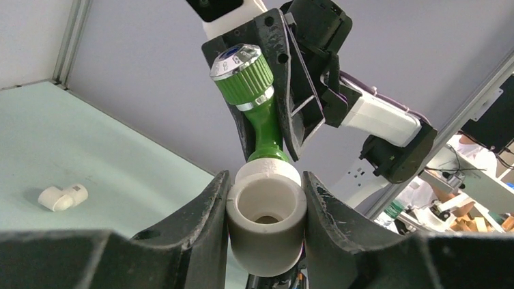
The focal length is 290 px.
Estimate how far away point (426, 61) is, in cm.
75.6
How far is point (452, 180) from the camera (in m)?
1.007
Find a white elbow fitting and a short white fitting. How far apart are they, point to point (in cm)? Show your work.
White elbow fitting: at (267, 199), depth ≈ 12.8 cm
Short white fitting: at (56, 199), depth ≈ 50.5 cm
Offset in the image plane ≈ 38.4 cm
Depth offset = 50.5 − 12.8 = 37.7 cm
Total distance = √(offset in the image plane² + depth offset²) = √(38.4² + 37.7²) = 53.8 cm
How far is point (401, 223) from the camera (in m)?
1.382
